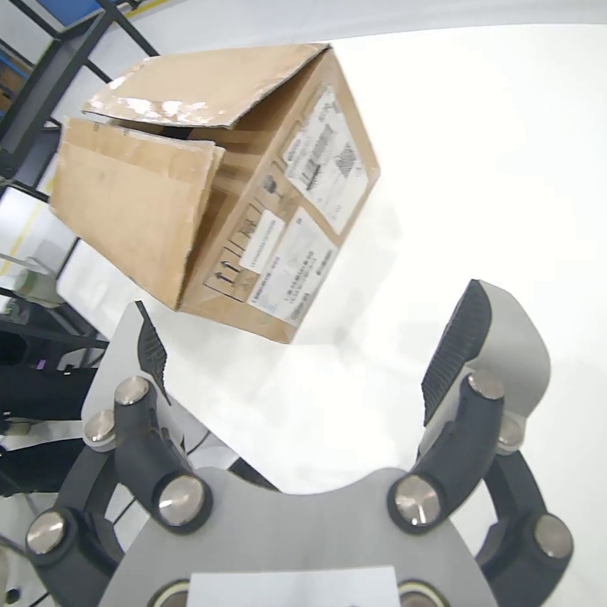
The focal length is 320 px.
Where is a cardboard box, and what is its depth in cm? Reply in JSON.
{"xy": [229, 219], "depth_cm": 23.2}
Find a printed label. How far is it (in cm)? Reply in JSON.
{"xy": [325, 168], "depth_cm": 29.4}
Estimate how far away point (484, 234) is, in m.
0.299
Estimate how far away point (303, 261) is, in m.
0.320
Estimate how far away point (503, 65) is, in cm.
34.6
